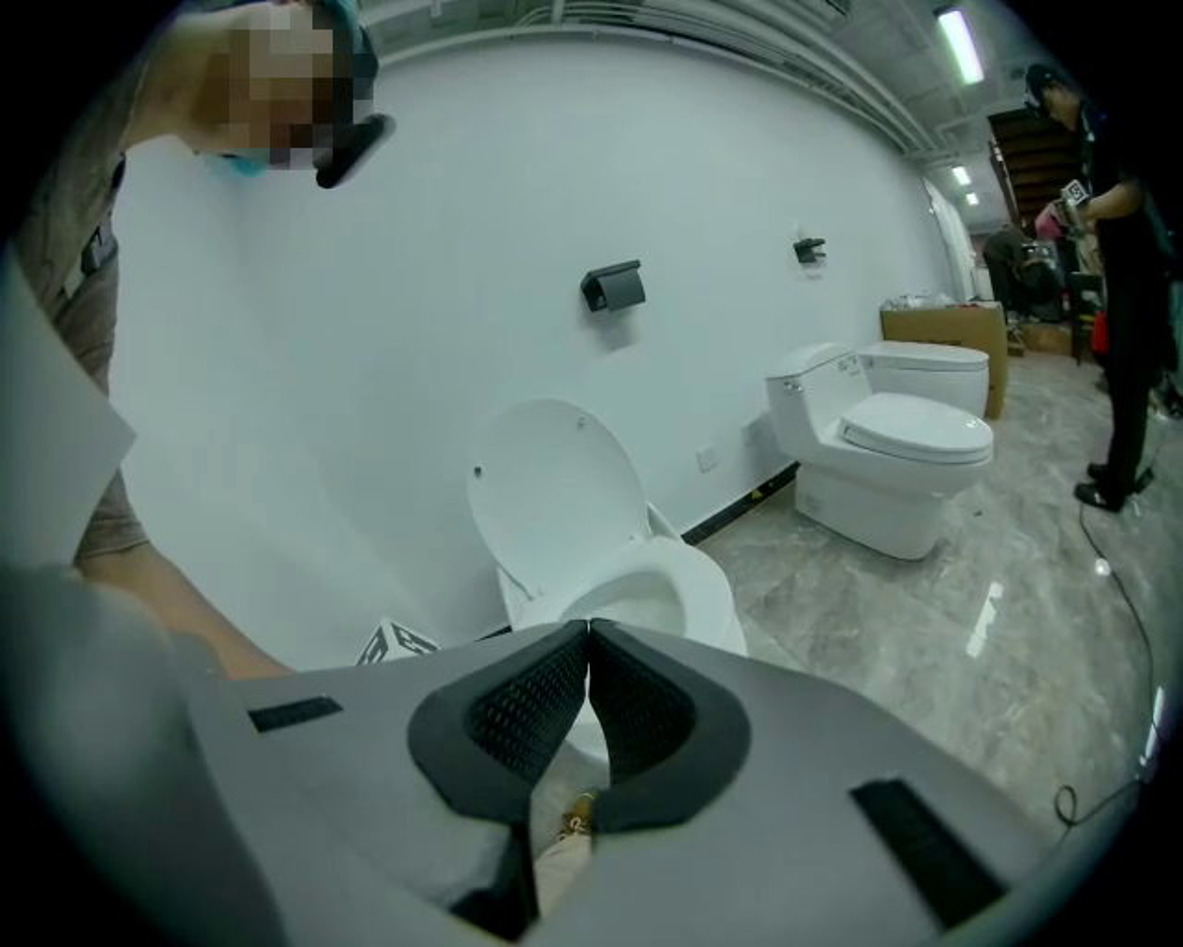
[request] How wide does the lid at (557, 491) measure, in inches? Tell me briefly.
[reply] Edge to edge, the lid at (557, 491) spans 14.3 inches.
[request] Estimate the distance from the camera to the lid at (557, 491). Use inches. Use a full sentence.
[reply] The camera sees the lid at (557, 491) at a depth of 24.2 inches.
